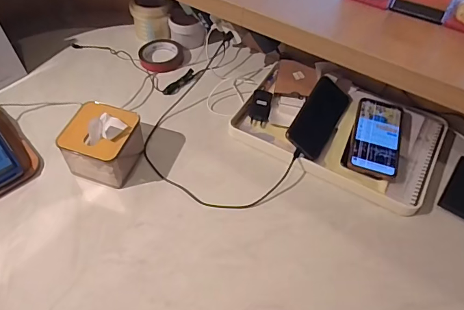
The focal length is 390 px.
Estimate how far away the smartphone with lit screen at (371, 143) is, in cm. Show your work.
Edge pixels: (383, 102), (370, 175)
Actual size ≈ 13.0 cm
Apparent size = √((383 − 370)² + (175 − 102)²) = 74 px
Depth = focal length × actual size / apparent size = 390 × 13.0 / 74 = 68.5 cm
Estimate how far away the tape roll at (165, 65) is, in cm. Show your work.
Edge pixels: (138, 56), (184, 56)
Actual size ≈ 10.6 cm
Apparent size = 184 − 138 = 46 px
Depth = focal length × actual size / apparent size = 390 × 10.6 / 46 = 89.9 cm
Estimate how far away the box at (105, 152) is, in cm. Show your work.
Edge pixels: (60, 132), (139, 158)
Actual size ≈ 14.5 cm
Apparent size = √((139 − 60)² + (158 − 132)²) = 83 px
Depth = focal length × actual size / apparent size = 390 × 14.5 / 83 = 68.1 cm
